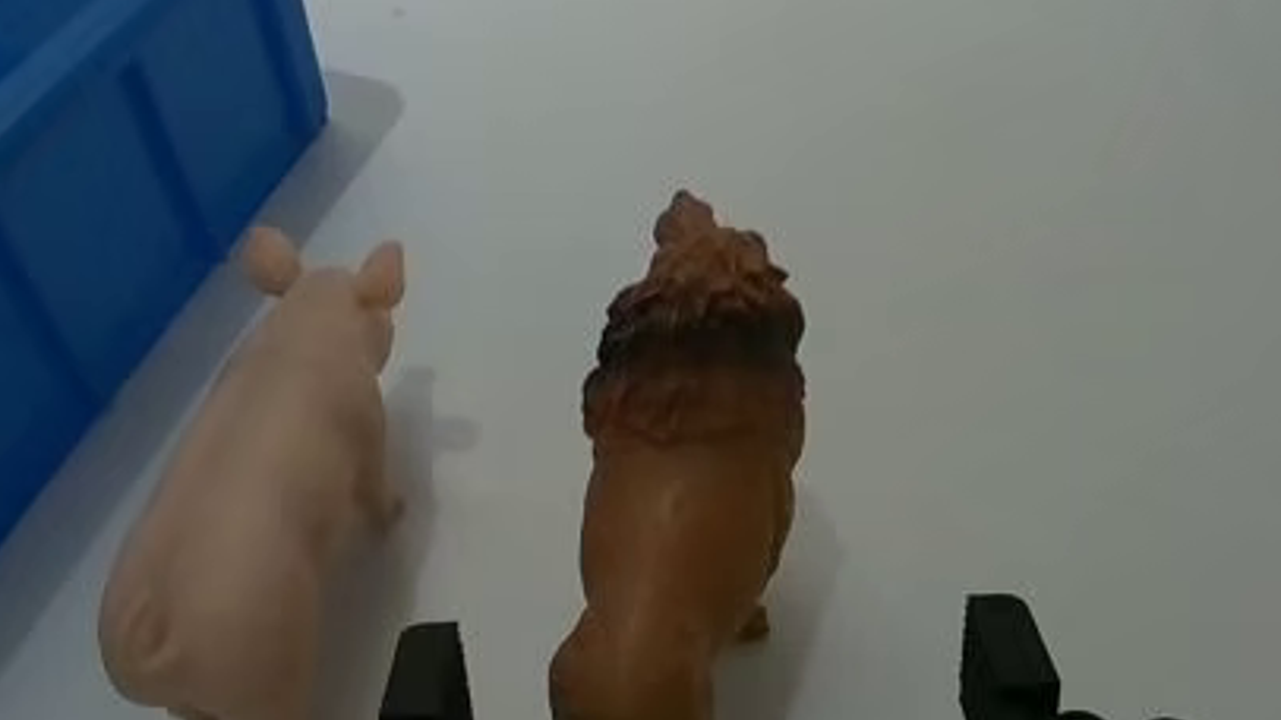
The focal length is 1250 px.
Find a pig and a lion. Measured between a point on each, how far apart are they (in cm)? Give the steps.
Pig: pixel (263, 519), depth ≈ 18.1 cm
Lion: pixel (686, 484), depth ≈ 16.7 cm
Gap in the image plane ≈ 6.2 cm
Depth gap = 18.1 - 16.7 = 1.4 cm
Straight-line distance = sqrt(gap in the image plane^2 + depth gap^2) = sqrt(6.2^2 + 1.4^2) = 6.4 cm
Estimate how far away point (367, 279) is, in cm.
22.0
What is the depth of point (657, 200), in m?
0.300
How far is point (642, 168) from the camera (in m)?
0.308
